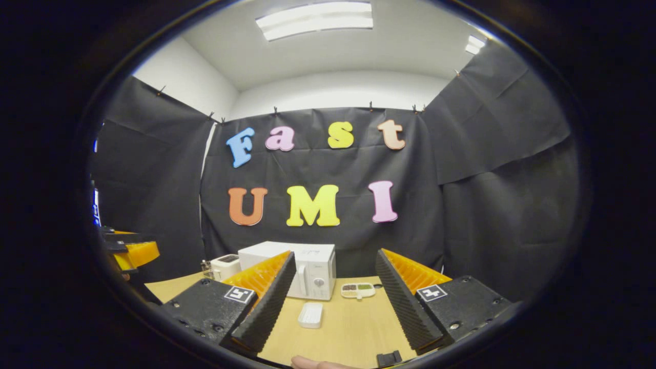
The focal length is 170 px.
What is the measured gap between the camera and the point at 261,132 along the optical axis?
3.831 ft

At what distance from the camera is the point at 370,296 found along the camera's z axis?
56.3cm

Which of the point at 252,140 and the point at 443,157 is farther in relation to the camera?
the point at 252,140

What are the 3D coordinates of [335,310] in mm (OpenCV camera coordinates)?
(21, 553, 471)

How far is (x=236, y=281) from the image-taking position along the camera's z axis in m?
0.081

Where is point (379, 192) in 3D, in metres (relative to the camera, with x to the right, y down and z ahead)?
(0.320, 0.041, 1.040)

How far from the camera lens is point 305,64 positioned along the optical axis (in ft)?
5.824

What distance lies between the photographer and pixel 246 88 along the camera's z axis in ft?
6.641

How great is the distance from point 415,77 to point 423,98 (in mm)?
657

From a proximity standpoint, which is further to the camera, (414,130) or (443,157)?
(414,130)

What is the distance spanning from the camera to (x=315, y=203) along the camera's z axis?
107.8 centimetres

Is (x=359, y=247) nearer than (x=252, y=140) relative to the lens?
Yes

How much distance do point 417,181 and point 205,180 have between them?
1.557 m

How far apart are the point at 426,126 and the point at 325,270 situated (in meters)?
1.337

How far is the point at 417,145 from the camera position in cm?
106.6

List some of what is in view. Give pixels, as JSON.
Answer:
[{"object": "small white rectangular dish", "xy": [311, 314]}]

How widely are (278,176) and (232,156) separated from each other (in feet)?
1.419

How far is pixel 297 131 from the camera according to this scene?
3.963ft
